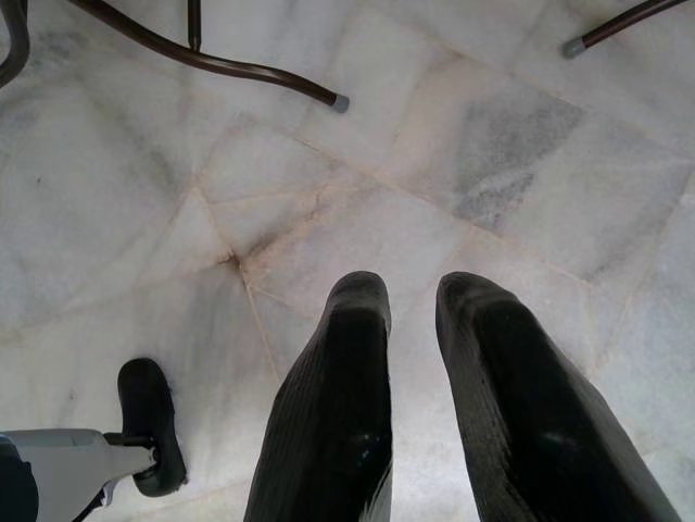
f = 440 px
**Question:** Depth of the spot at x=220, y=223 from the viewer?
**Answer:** Approximately 69.9 centimetres

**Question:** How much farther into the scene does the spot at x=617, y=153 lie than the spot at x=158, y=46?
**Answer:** Approximately 12.6 centimetres

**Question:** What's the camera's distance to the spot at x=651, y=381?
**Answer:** Approximately 64.3 centimetres

